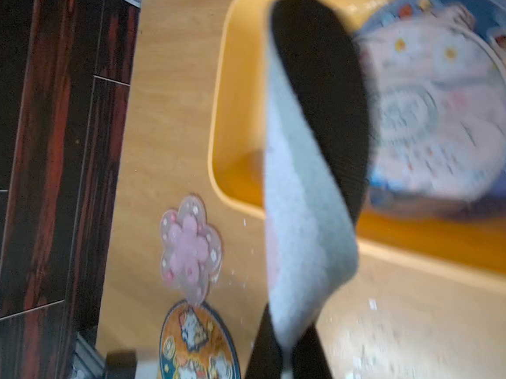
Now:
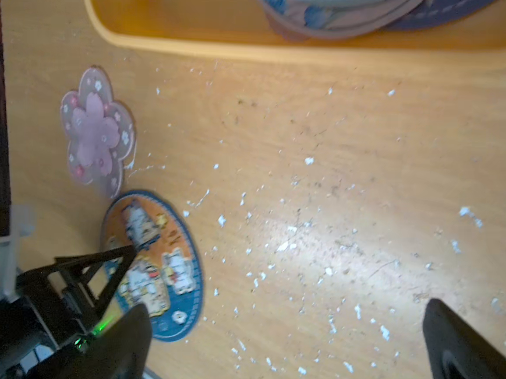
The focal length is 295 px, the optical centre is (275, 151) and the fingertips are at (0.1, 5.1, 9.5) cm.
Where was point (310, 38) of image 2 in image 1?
[377, 212]
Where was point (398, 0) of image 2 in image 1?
[445, 203]
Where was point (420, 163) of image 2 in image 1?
[470, 324]
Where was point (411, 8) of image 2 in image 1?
[455, 210]
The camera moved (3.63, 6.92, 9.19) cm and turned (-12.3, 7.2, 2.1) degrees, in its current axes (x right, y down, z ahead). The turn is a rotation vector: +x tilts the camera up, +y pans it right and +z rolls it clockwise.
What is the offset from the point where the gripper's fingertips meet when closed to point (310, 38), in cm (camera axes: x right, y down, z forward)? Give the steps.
In image 1: (377, 212)
Lens distortion: small, but non-square pixels can throw off triangulation
Depth by eye ≈ 22.4 cm
Right of the camera ≈ 2.6 cm
Down from the camera ≈ -8.0 cm
From the fingertips = (right, down, depth) − fingertips = (2.6, -8.0, 22.4) − (0.1, 5.1, 9.5) = (2.5, -13.1, 12.9) cm
Would the fingertips close on that exact spot? no
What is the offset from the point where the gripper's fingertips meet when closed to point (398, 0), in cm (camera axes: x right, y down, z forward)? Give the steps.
In image 1: (445, 203)
Lens distortion: small, but non-square pixels can throw off triangulation
Depth by eye ≈ 18.8 cm
Right of the camera ≈ 7.8 cm
Down from the camera ≈ -9.0 cm
From the fingertips = (right, down, depth) − fingertips = (7.8, -9.0, 18.8) − (0.1, 5.1, 9.5) = (7.7, -14.1, 9.3) cm
Would the fingertips close on that exact spot? no
